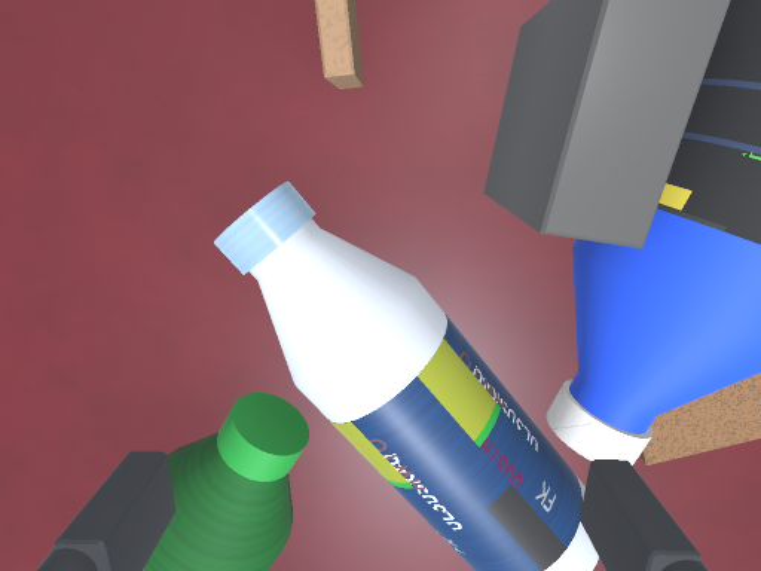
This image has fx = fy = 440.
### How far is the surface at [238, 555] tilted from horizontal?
Approx. 40 deg.

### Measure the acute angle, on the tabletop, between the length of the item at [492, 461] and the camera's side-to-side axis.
Approx. 51 deg.

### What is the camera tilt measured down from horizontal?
Approx. 71 deg.

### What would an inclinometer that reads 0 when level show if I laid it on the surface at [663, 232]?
Approx. 54 deg.

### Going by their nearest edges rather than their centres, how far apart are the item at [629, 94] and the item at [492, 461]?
Approx. 35mm.

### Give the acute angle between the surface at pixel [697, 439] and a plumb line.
Approx. 90 deg.

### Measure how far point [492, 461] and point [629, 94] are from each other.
Approx. 106mm.

